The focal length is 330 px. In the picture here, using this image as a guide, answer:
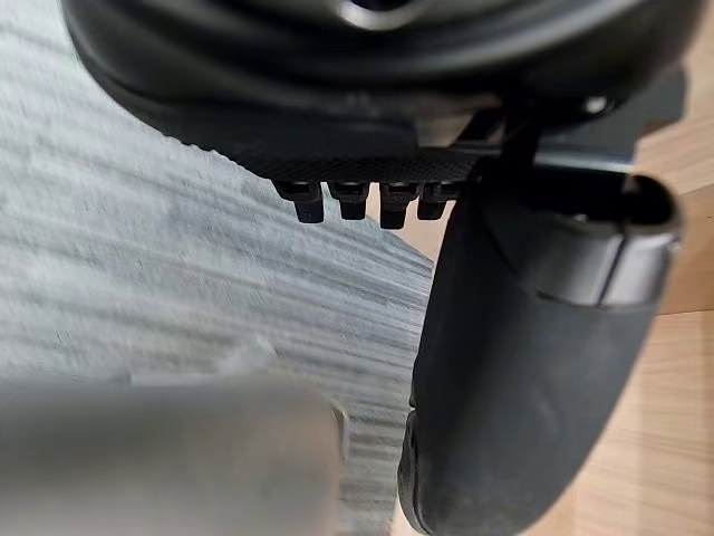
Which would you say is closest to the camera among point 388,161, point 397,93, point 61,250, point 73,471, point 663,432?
point 397,93

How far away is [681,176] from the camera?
306 mm

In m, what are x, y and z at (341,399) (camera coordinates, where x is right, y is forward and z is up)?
(-0.047, 0.524, -0.181)

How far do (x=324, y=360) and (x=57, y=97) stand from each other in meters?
0.486

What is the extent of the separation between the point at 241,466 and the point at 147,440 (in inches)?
1.13

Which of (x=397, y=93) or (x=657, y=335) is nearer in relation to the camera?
(x=397, y=93)

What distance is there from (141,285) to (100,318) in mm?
56

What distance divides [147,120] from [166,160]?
0.496 meters

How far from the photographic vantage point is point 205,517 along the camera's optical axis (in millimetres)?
101

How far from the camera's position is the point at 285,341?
498 mm

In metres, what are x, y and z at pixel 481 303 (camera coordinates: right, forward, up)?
(0.016, 0.048, -0.003)

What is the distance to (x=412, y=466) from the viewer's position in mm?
71

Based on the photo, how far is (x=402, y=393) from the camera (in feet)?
1.894

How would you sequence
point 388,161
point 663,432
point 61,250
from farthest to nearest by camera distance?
point 663,432, point 61,250, point 388,161

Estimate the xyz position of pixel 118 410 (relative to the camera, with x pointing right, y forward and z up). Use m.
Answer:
(-0.075, 0.099, -0.038)

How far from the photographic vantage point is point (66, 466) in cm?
8.4

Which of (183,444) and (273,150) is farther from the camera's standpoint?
(183,444)

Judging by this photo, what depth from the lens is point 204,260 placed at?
1.520 feet

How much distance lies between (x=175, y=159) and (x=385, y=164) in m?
0.507

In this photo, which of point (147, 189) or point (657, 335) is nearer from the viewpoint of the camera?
point (147, 189)

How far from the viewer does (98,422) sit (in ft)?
0.310

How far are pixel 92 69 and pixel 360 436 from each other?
55.3 centimetres

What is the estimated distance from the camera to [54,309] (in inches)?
14.81
